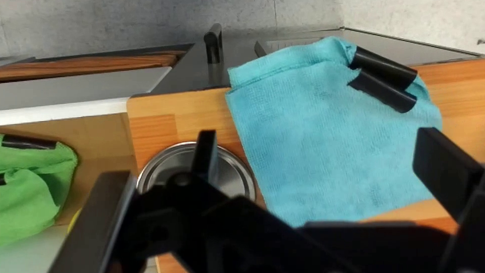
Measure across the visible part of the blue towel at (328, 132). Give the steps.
Real size ≈ 16.0 cm
Endpoints: (247, 158), (431, 100)
Size in pixels = √((431 − 247)² + (158 − 100)²) = 193 px
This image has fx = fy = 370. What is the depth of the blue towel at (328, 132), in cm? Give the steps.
Distance from the camera = focal length × real size ÷ size in pixels = 370 × 16.0 ÷ 193 = 30.7 cm
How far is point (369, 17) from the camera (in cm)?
86.9
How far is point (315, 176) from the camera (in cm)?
32.4
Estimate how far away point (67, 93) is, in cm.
36.9
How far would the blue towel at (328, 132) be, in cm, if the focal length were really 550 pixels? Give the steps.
Distance from the camera = focal length × real size ÷ size in pixels = 550 × 16.0 ÷ 193 = 45.6 cm
